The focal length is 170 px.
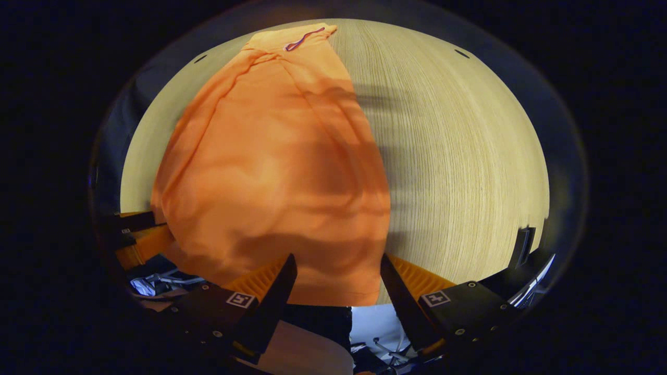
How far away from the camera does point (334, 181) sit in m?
0.135

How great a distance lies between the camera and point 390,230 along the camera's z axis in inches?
5.25

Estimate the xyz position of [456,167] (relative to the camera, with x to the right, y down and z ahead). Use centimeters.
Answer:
(12.7, -2.9, 13.8)

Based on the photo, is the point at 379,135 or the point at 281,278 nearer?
the point at 281,278

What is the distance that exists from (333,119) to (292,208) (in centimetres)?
9.7

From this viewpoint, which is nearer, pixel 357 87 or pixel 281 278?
pixel 281 278

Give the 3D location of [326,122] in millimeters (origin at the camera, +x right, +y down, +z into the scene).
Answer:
(-7, -72, 140)

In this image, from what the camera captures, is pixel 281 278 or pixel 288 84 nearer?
pixel 281 278

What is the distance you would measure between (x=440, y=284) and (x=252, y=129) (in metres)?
0.215

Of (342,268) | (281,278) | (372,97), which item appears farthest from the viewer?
(372,97)

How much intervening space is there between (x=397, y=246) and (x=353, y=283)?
0.180ft

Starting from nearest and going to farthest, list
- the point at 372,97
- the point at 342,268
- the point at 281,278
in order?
the point at 281,278 → the point at 342,268 → the point at 372,97

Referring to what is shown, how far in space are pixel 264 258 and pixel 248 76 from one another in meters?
0.250

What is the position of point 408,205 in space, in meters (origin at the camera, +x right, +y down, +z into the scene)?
(0.065, 0.014, 0.135)

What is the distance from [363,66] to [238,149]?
7.83 inches

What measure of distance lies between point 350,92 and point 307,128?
67 millimetres

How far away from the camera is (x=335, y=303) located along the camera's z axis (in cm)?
12.6

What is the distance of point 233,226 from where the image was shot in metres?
0.132

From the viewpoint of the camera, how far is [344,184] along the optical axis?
0.440 feet

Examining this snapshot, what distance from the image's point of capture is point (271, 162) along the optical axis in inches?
5.42

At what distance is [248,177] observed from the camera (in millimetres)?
137

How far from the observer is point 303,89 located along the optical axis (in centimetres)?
14.5

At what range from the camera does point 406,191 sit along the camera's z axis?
0.137m
